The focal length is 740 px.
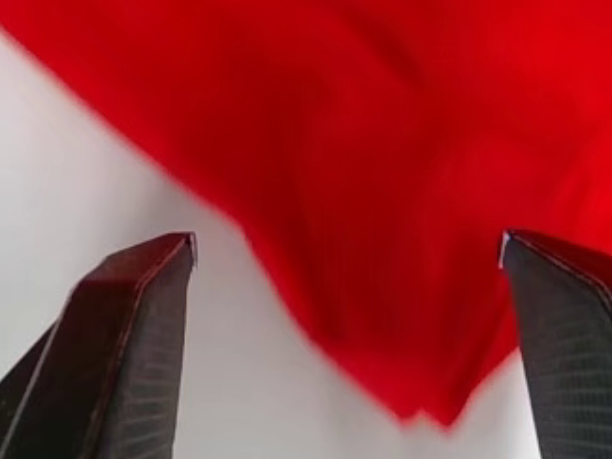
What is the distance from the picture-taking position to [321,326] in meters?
0.114

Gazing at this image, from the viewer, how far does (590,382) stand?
73 millimetres

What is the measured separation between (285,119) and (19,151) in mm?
47

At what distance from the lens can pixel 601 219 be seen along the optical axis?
0.115 meters

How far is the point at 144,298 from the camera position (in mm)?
74

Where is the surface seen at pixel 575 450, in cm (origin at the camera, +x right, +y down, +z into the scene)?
(2.8, 2.3, 7.7)

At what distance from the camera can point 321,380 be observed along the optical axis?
0.117m

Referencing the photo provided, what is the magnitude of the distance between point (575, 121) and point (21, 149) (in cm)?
9.0

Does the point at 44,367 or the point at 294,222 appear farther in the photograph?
the point at 294,222

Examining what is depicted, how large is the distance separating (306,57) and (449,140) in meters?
0.025

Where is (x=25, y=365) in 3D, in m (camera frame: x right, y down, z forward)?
(-0.025, 0.012, 0.068)

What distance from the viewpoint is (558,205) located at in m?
0.112

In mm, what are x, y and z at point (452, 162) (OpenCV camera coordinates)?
(22, -10, 111)

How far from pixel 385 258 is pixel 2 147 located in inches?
2.61

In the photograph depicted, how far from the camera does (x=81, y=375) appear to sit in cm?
6.5

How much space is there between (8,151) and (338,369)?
6.5 cm

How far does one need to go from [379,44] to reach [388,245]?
31mm

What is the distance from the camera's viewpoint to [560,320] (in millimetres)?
80

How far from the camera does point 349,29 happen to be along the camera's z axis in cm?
11.1
